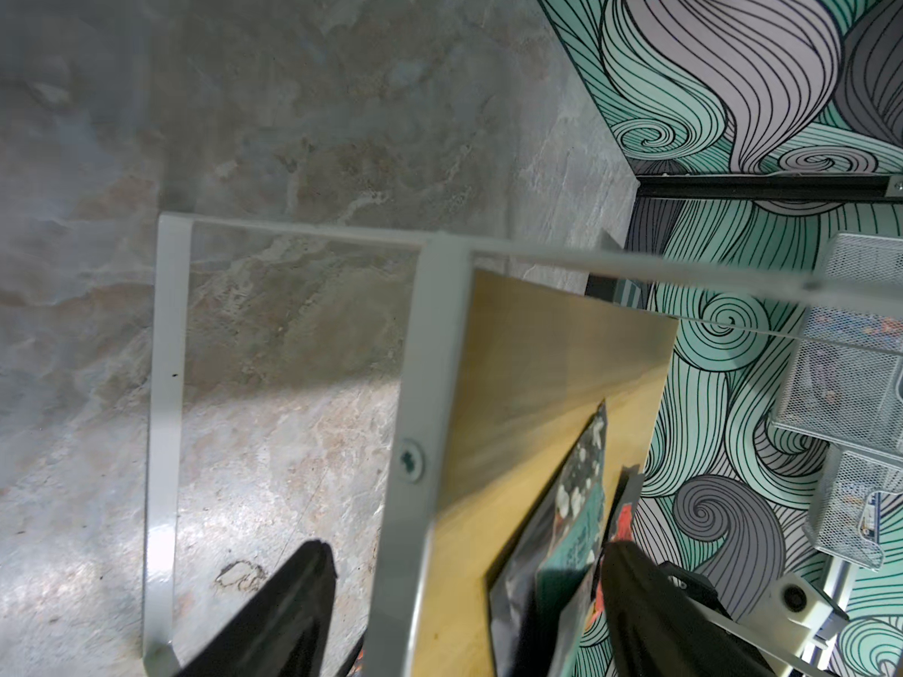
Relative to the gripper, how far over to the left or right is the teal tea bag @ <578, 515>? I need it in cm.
4.2 centimetres to the right, roughly.

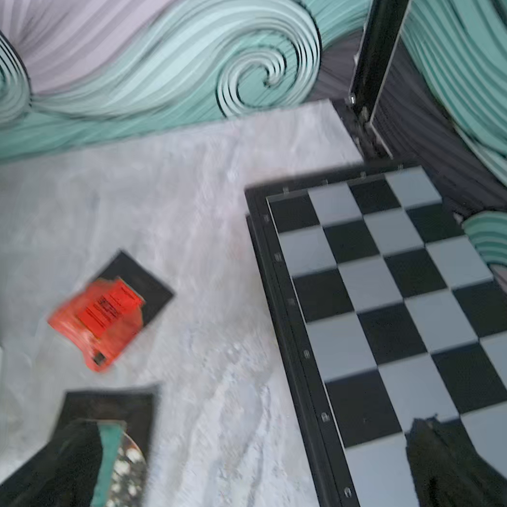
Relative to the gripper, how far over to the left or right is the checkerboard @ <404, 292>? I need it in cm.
12.6 centimetres to the right, roughly.

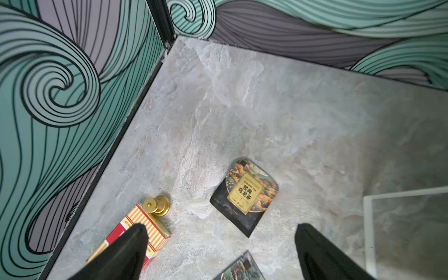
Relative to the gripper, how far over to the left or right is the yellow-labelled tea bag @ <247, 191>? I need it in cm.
4.2 centimetres to the right, roughly.

